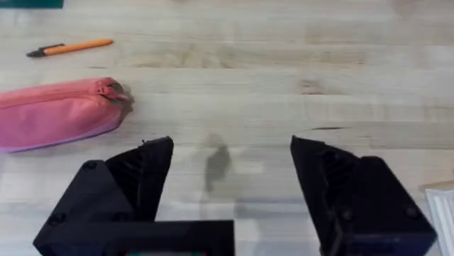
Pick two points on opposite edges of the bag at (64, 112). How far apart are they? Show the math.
Physical size ≈ 9.4 cm
Edge pixels: (59, 82), (69, 141)
Apparent size = √((69 - 59)² + (141 - 82)²) = 60 px
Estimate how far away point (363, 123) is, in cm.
43.5
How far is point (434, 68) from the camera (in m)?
0.450
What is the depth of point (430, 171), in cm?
42.3
